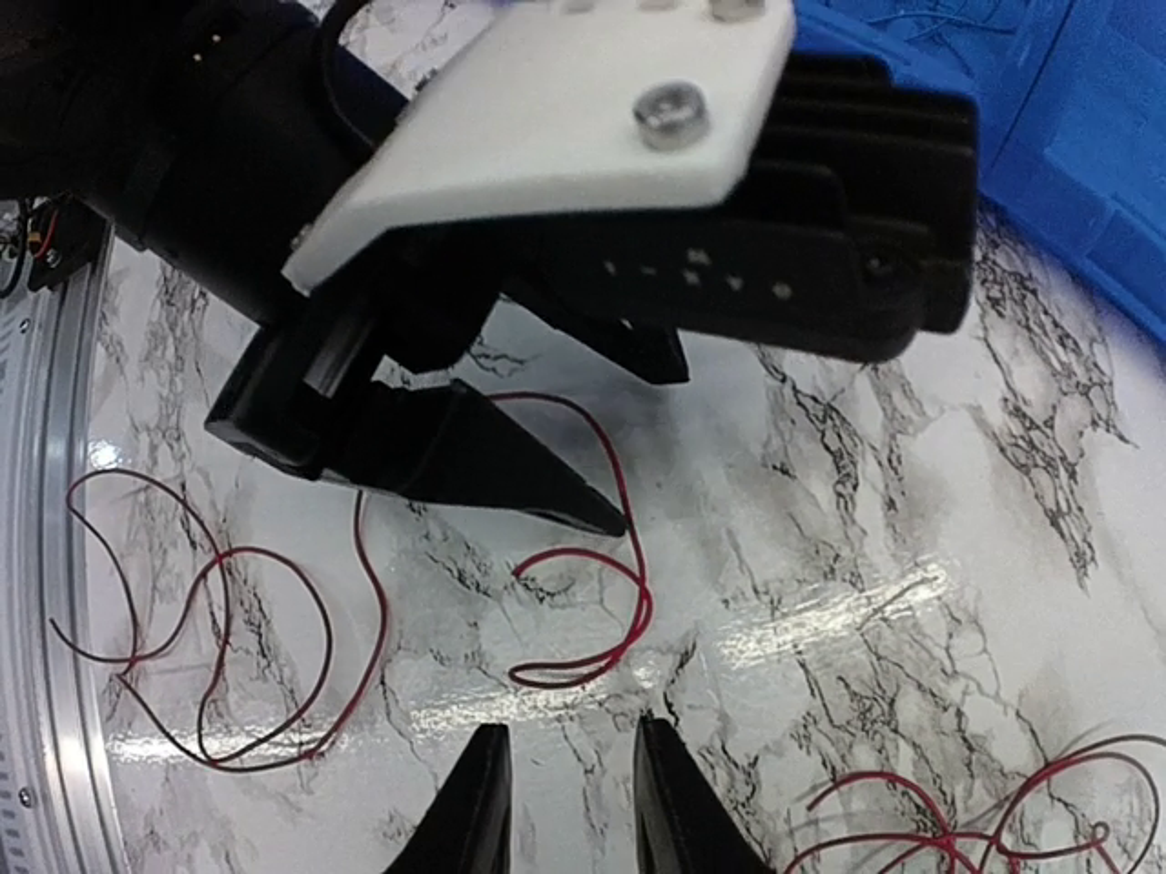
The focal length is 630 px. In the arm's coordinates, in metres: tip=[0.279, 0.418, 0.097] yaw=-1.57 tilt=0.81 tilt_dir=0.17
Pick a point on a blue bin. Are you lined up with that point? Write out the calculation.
Blue bin: at (1063, 73)
Where the gripper would land if lowered straight down: (623, 704)
Offset right in the picture ≈ 0.150 m
Offset up in the picture ≈ 0.157 m
Picture right, in the arm's axes = (cos(yaw), sin(yaw)) = (cos(-1.57), sin(-1.57)) = (0.001, -1.000)
Picture up, in the arm's axes = (-sin(yaw), cos(yaw)) = (1.000, 0.001)
Move = offset right × picture right + offset up × picture up = 0.150 × (0.001, -1.000) + 0.157 × (1.000, 0.001) = (0.157, -0.150) m
Goal = tip + move = (0.279, 0.418) + (0.157, -0.150) = (0.436, 0.268) m
Distance to move = √(0.157² + (-0.150)²) = 0.217 m
Lined up (within 0.02 m)? 0.217 ≥ 0.02, so no
